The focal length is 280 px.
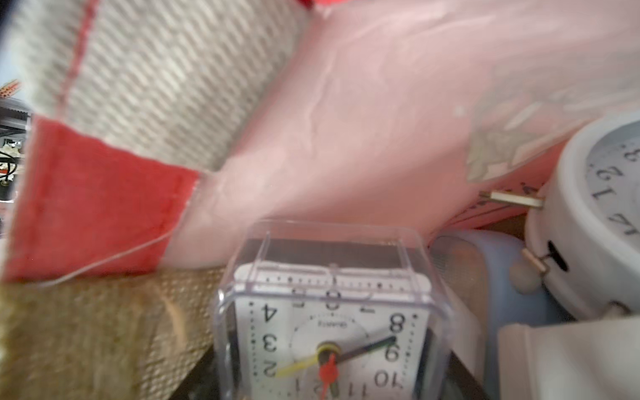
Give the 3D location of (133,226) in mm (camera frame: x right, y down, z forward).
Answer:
(-44, 6, 67)

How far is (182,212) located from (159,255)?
15 mm

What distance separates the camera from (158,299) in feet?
0.261

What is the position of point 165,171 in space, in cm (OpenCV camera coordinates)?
(-3.4, -0.6, 6.3)

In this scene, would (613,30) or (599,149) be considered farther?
(599,149)

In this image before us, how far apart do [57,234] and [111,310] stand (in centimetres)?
2.2

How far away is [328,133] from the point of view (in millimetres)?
65

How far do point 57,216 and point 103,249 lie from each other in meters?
0.012

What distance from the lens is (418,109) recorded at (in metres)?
0.065

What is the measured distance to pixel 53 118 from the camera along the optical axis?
0.155ft

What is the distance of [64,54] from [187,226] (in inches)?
1.68

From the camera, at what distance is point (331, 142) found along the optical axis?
0.067 meters

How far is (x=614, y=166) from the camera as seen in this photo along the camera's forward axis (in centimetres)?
8.0

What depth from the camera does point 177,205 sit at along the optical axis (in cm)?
7.0

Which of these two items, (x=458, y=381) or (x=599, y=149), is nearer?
(x=458, y=381)

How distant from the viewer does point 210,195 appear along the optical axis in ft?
0.236

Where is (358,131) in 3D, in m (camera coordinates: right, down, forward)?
(0.009, -0.015, 0.066)

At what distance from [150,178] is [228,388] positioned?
0.051m

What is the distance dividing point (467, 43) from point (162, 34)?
5.6 centimetres

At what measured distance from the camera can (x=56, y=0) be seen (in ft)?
0.132

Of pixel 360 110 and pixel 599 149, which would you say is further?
pixel 599 149
